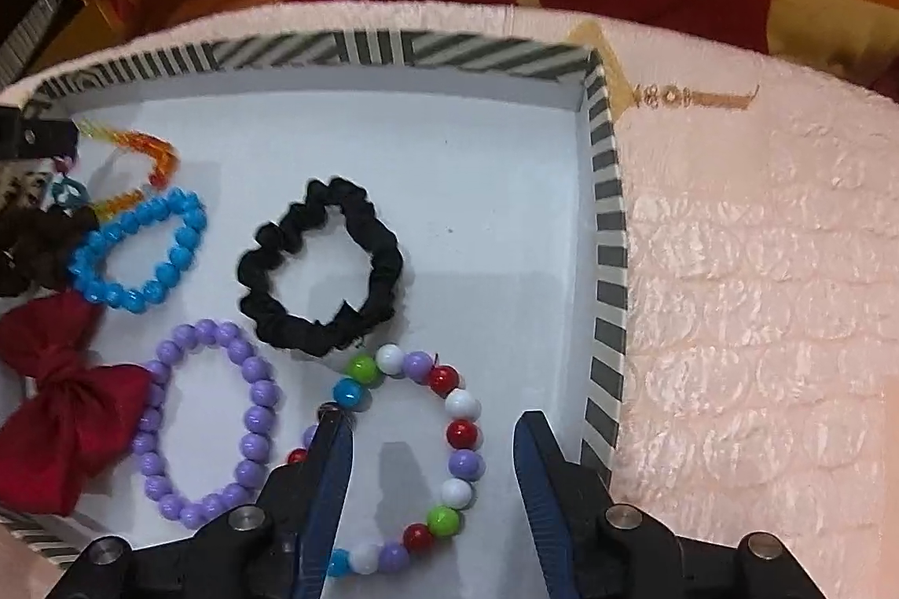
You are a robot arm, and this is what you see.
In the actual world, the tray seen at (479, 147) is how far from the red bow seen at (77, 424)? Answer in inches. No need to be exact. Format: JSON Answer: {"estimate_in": 7}
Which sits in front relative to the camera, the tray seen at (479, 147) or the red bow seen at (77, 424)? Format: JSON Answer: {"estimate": "red bow"}
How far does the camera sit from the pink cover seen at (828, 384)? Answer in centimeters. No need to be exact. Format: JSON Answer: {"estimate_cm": 14}
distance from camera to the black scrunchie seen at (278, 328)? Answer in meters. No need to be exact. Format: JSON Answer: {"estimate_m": 0.16}
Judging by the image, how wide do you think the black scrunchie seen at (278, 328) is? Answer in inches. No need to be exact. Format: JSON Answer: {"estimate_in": 2}
